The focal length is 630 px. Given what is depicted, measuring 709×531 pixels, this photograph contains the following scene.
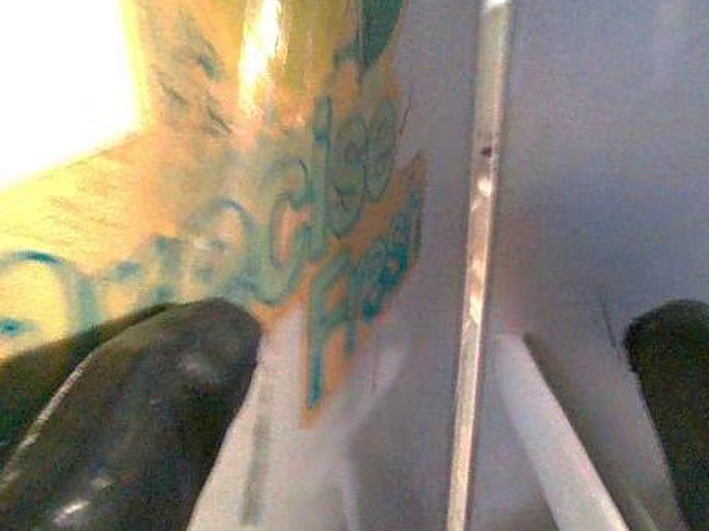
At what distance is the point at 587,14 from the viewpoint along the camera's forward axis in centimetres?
46.7

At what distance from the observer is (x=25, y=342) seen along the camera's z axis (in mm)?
81

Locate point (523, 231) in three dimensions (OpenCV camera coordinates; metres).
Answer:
(0.144, -0.028, 0.529)

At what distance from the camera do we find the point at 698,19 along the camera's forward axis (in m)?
0.478

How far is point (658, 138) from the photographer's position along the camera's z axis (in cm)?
51.3

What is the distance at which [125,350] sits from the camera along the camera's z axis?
0.074 metres

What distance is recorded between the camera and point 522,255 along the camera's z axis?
21.16 inches

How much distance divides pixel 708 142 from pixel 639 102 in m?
0.078

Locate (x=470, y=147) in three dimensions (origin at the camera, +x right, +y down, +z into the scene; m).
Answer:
(0.090, -0.091, 0.486)

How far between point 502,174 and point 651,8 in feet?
0.541

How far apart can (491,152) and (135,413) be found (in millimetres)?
462

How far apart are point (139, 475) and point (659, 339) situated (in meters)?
0.073

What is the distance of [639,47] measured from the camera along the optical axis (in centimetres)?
48.2

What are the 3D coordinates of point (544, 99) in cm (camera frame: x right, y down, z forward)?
(14.9, -13.0, 48.9)

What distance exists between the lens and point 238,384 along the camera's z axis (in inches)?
3.48

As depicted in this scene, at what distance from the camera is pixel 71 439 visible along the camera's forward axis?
2.48 inches

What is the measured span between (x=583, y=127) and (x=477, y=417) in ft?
0.957

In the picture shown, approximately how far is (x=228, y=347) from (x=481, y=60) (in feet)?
1.391
